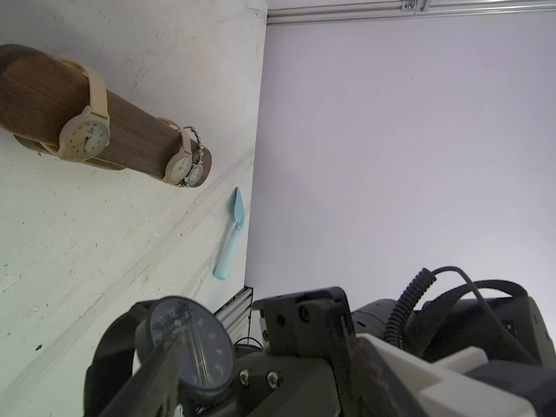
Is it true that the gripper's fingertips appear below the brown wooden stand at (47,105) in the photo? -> Yes.
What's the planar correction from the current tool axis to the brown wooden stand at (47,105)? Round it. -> Needs 0.14 m left and 0.04 m up to point at the brown wooden stand.
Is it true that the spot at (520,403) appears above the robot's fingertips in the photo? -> No.
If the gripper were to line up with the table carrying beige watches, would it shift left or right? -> My answer: left.
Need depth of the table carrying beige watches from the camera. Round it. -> Its depth is about 0.29 m.
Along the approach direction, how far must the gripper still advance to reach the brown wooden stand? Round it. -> Approx. 0.13 m.
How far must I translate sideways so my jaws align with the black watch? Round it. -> About 0.03 m left, I think.
